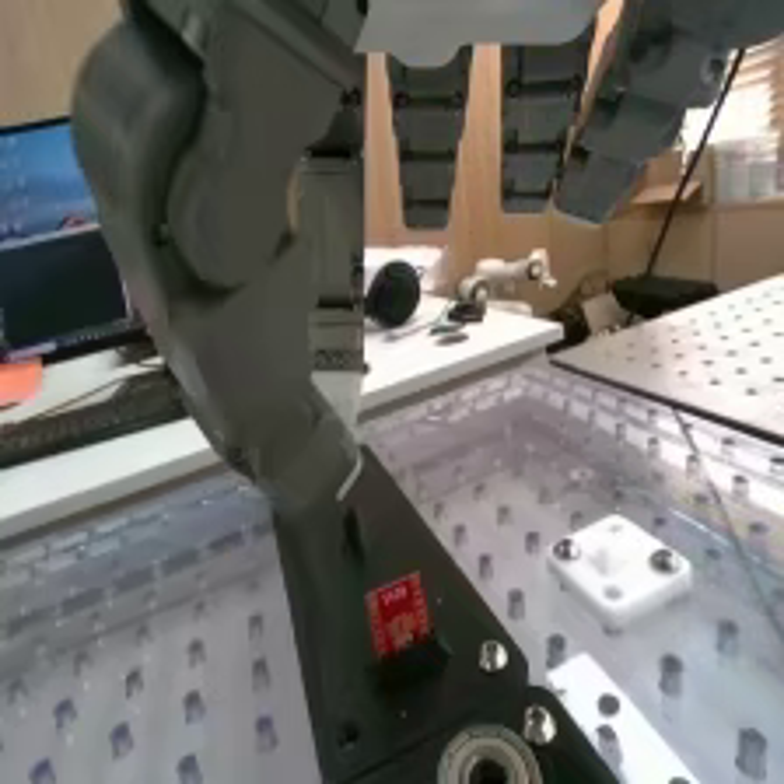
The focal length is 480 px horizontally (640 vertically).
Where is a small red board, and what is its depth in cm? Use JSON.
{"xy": [397, 614], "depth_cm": 16.3}
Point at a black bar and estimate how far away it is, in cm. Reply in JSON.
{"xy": [344, 701], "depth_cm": 15.6}
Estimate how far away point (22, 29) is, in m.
2.168
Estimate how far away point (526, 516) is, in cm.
23.8
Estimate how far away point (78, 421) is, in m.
0.797
